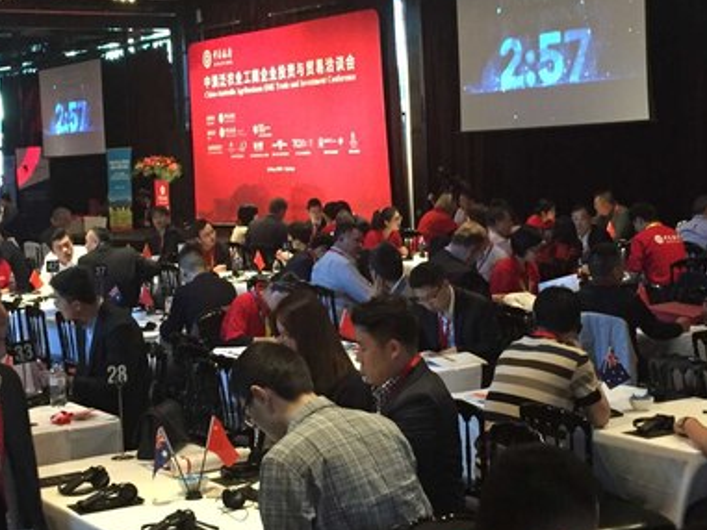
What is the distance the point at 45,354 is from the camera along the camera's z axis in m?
8.79

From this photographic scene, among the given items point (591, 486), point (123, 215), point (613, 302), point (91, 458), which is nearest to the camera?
point (591, 486)

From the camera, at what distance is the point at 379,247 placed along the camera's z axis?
744 centimetres

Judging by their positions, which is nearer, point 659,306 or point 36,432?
point 36,432

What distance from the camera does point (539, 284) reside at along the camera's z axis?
1037 cm

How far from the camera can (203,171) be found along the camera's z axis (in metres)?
18.9

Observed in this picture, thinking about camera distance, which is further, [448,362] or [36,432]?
[448,362]

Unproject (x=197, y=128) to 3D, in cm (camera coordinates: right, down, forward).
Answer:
(-219, -192, 1900)

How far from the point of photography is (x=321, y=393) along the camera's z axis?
4215mm

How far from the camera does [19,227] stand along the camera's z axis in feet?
67.9

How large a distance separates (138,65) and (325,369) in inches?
683

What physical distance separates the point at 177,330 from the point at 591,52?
6060 mm

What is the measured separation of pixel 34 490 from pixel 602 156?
10.6m

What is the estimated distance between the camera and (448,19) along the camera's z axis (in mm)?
14439

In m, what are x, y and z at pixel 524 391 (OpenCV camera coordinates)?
(0.65, 0.48, 5.14)

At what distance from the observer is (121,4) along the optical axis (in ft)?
61.5

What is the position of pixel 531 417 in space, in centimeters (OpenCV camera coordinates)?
(64, 55, 483)

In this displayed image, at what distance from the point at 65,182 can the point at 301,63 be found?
8440mm

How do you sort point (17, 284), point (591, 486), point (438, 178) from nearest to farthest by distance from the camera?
point (591, 486) < point (17, 284) < point (438, 178)

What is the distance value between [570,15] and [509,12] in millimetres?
925

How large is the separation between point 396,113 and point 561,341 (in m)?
10.2

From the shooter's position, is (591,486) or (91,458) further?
(91,458)

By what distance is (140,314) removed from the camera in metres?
9.72
